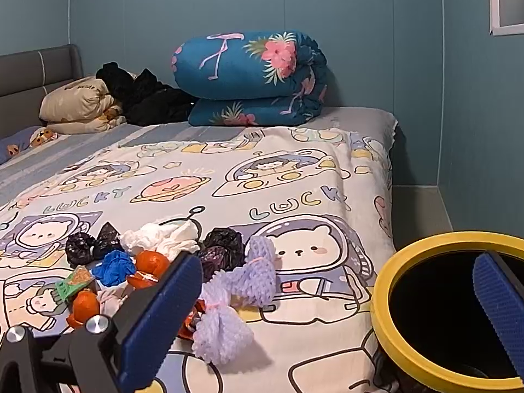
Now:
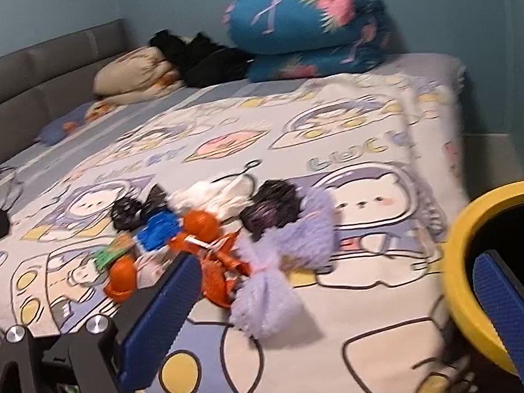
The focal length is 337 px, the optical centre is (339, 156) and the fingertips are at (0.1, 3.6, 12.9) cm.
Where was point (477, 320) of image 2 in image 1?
[403, 350]
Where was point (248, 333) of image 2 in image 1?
[207, 360]
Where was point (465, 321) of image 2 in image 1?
[393, 350]
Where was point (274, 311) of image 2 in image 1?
[230, 341]
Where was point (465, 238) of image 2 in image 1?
[391, 282]
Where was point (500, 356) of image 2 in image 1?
[434, 378]
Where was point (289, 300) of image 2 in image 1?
[243, 332]
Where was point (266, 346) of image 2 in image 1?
[223, 372]
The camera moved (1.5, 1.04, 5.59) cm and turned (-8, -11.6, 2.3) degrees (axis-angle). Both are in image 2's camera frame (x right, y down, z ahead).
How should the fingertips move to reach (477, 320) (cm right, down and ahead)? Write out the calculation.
Same point in image 1: (403, 350)
Lens distortion: too large to triangulate
Depth ~ 22.3 cm
Right of the camera ~ 10.7 cm
Down from the camera ~ 12.7 cm
Offset = (right, down, depth) - fingertips = (10.7, 12.7, 22.3) - (0.1, 3.6, 12.9) = (10.6, 9.1, 9.4) cm
Would the fingertips close on that exact spot? no
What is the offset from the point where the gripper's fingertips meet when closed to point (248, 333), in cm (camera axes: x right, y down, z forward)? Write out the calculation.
Same point in image 1: (207, 360)
Lens distortion: too large to triangulate
Depth ~ 24.2 cm
Right of the camera ~ -7.4 cm
Down from the camera ~ 14.4 cm
Offset = (right, down, depth) - fingertips = (-7.4, 14.4, 24.2) - (0.1, 3.6, 12.9) = (-7.5, 10.8, 11.3) cm
Would the fingertips close on that exact spot? no
